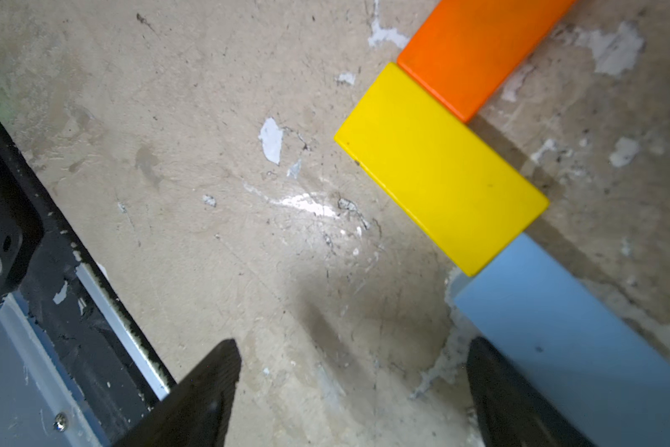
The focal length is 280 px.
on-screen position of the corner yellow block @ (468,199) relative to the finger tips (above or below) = above
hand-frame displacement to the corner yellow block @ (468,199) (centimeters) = right 3.4, up 4.9, forward 1.1
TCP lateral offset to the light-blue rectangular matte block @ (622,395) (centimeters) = right 7.1
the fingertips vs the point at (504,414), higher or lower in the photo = higher
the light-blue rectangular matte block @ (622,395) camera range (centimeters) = 7.5
